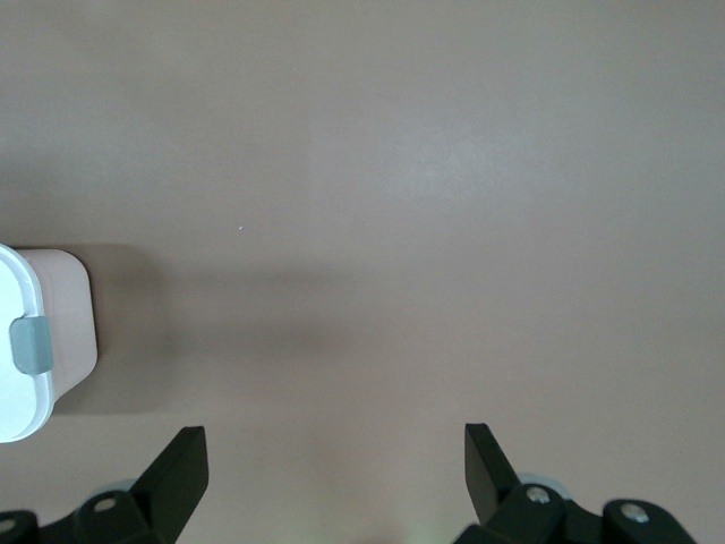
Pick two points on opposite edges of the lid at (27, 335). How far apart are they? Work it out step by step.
Real size ≈ 20.1 cm
Edges: (27, 263), (27, 435)
Size in pixels = 435 − 263 = 172 px
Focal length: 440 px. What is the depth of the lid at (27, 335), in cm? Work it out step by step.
Depth = focal length × real size / size in pixels = 440 × 20.1 / 172 = 51.4 cm
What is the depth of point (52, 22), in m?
0.58
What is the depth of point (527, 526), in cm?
9.4
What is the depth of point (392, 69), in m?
0.58
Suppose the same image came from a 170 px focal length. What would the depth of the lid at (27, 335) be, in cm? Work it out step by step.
Depth = focal length × real size / size in pixels = 170 × 20.1 / 172 = 19.9 cm
